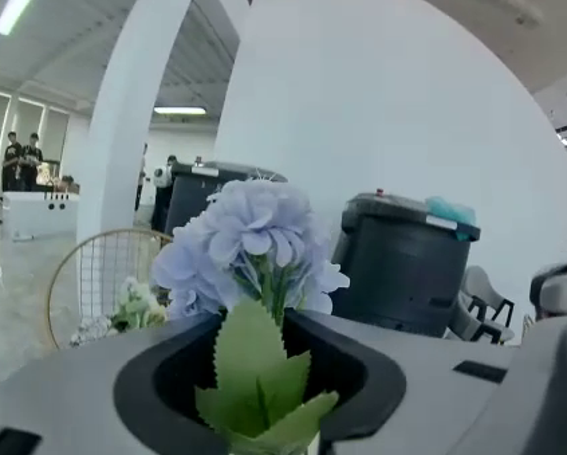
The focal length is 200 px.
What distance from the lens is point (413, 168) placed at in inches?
57.40

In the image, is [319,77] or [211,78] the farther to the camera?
[211,78]

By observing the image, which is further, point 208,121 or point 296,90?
point 208,121

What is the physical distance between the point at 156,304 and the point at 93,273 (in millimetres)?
594

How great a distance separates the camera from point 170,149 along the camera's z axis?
4.28 metres

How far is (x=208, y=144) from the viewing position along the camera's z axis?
4.17m

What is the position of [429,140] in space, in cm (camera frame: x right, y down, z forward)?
(120.6, -67.8, 140.7)

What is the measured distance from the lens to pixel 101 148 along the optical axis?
0.67 m

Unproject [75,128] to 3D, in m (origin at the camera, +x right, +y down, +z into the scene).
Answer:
(-5.568, -2.646, 3.420)

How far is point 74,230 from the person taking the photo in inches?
97.05

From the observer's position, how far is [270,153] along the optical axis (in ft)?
5.13

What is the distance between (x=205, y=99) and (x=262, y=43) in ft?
7.77

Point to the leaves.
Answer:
(258, 383)

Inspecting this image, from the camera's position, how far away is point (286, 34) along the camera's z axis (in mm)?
1392

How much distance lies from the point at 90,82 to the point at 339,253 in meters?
5.13

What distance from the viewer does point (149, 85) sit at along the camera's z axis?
0.75 metres

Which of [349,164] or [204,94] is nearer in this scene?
[349,164]

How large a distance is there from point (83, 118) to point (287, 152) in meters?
6.30
